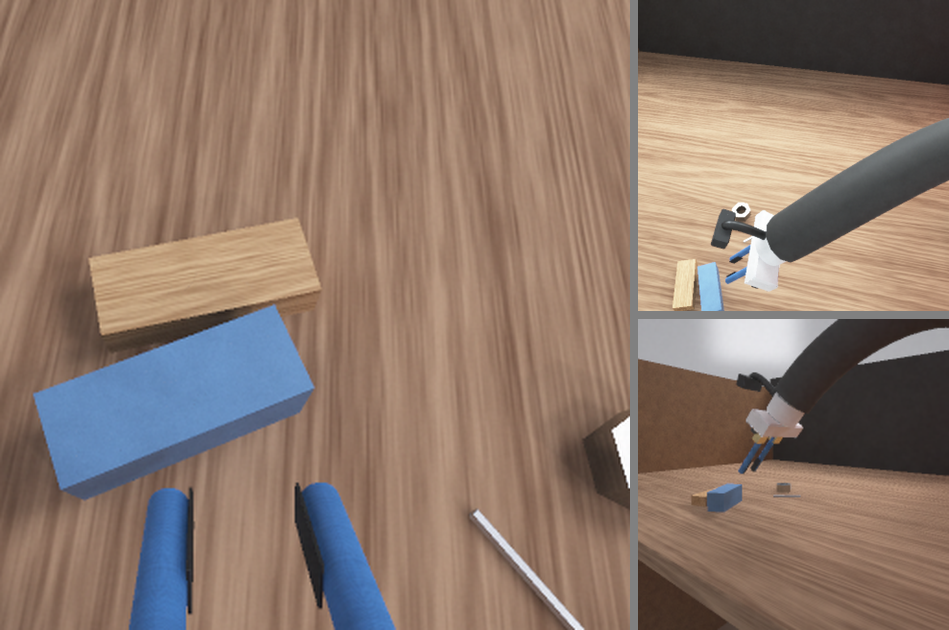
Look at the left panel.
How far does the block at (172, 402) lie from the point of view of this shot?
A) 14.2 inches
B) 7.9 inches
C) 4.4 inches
B
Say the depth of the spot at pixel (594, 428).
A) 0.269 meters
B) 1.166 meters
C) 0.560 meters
A
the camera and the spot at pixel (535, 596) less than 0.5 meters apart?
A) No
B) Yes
B
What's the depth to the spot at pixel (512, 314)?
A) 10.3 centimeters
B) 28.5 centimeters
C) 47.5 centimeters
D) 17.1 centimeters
B
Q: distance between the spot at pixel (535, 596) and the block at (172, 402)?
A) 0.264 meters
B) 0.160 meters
B
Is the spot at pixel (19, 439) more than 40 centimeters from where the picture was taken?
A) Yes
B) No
B
